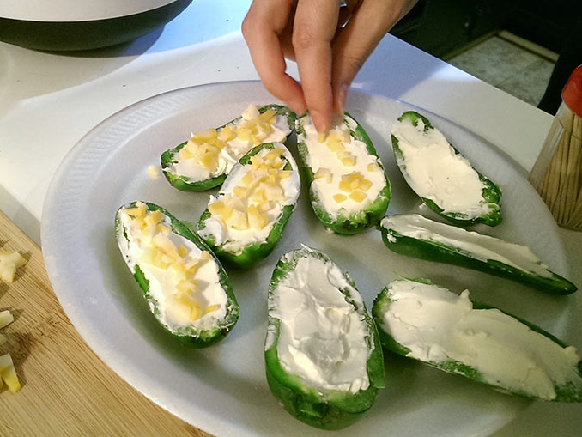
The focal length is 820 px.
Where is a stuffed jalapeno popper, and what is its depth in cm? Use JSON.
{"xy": [479, 342], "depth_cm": 33.3}
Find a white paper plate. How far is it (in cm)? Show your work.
Location: (239, 356)
Endpoints: (42, 219), (561, 335)
Size in the image = sqrt((561 - 42)^2 + (335 - 219)^2) = 532 px
Physical size: about 24.2 cm
Depth = focal length * physical size / size in the image = 820 * 24.2 / 532 = 37.3 cm
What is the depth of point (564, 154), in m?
0.407
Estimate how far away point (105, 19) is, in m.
0.503
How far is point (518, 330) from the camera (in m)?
0.335
